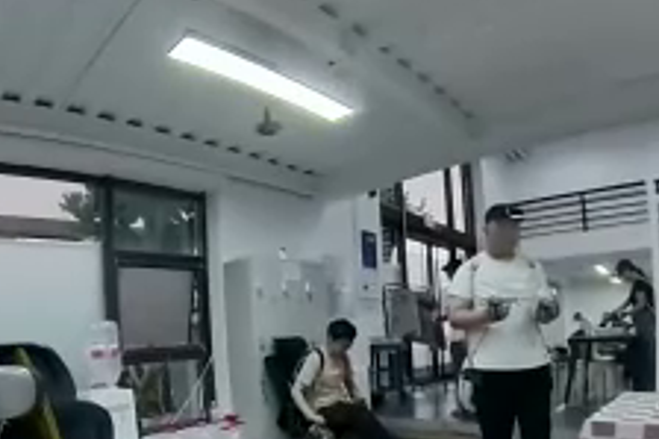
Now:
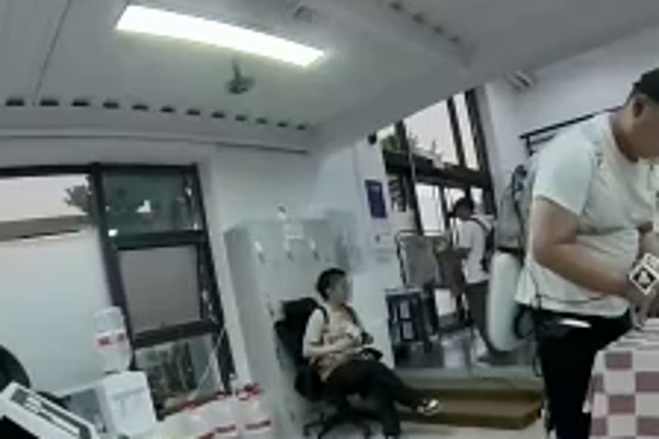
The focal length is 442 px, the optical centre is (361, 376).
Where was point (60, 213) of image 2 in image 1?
[56, 217]
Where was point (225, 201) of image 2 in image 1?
[228, 233]
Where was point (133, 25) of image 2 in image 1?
[181, 54]
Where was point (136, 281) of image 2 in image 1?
[131, 298]
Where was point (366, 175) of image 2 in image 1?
[362, 226]
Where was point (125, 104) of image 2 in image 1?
[148, 124]
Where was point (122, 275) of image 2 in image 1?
[118, 290]
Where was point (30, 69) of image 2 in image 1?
[68, 74]
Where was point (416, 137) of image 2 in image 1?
[409, 194]
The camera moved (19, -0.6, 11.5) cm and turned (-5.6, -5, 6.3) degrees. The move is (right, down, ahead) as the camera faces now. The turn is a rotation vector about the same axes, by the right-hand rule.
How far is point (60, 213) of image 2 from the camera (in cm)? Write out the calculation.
Match in image 1: (56, 217)
Lens distortion: too large to triangulate
Depth by eye ≈ 321.6 cm
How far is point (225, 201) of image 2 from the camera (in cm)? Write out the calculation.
Match in image 1: (228, 233)
Lens distortion: too large to triangulate
Depth by eye ≈ 397.3 cm
